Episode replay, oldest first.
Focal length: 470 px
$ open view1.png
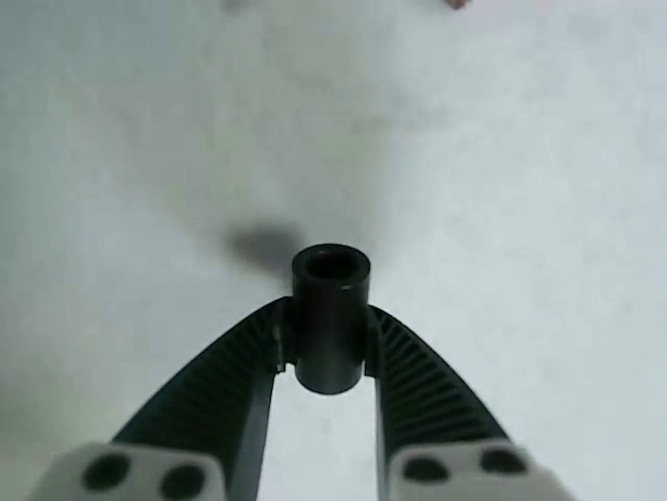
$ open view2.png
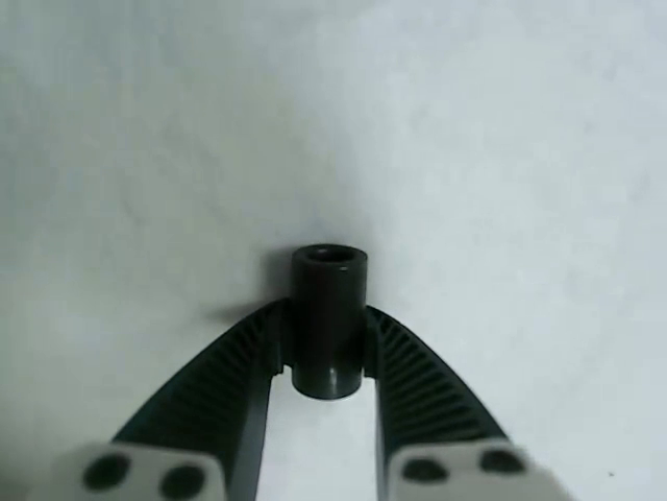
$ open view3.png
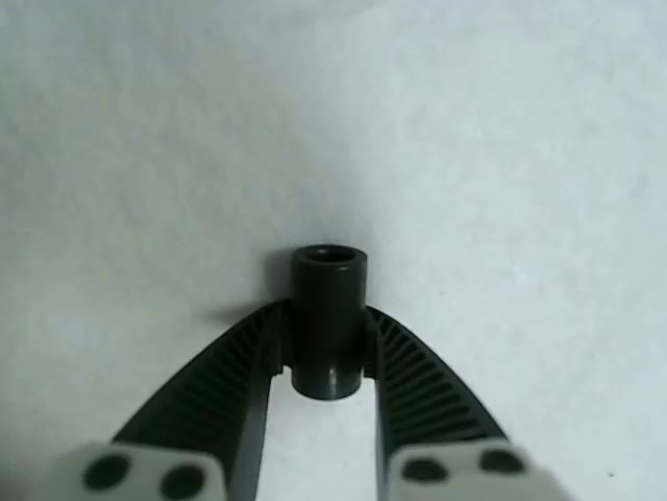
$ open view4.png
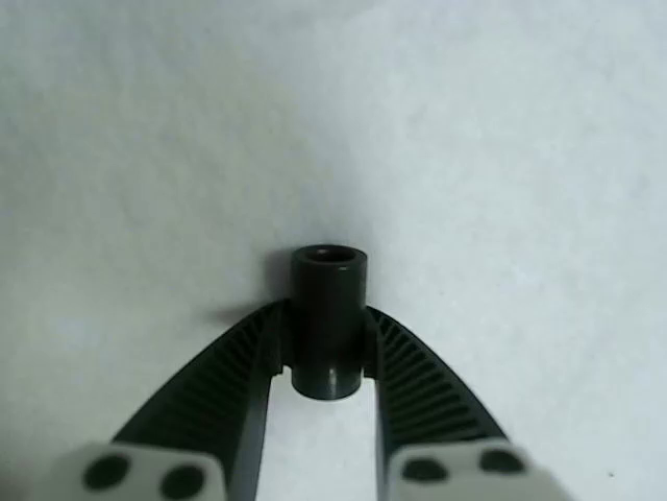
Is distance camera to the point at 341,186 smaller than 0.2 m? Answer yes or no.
yes

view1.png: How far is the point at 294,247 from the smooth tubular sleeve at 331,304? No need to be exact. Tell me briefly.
Just about 0.03 m.

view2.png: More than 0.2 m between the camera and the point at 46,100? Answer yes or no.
no

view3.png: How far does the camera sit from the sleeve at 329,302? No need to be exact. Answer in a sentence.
Its depth is about 0.11 m.

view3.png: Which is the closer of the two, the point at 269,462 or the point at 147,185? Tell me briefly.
Should be the point at 147,185.

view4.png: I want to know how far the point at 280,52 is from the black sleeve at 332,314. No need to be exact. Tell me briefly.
Best guess: 0.06 m.

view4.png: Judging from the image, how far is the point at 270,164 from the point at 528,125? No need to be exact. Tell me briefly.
Looks like 0.07 m.

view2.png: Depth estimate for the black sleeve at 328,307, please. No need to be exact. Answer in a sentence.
It's 0.12 m away.

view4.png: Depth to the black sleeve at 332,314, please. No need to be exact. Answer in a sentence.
Its depth is about 0.12 m.

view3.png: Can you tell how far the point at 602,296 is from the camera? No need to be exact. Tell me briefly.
Roughly 0.13 m.

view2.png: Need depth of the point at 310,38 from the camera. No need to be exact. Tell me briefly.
About 0.11 m.

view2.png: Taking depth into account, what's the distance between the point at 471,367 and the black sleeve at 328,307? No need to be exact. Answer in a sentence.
The distance is about 0.06 m.

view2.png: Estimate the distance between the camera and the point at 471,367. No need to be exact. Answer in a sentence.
I'd estimate 0.15 m.

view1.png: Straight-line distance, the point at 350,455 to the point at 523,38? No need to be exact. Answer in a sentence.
The distance is about 0.14 m.

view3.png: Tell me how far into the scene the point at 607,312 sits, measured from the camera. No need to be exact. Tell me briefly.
Roughly 0.13 m from the viewpoint.

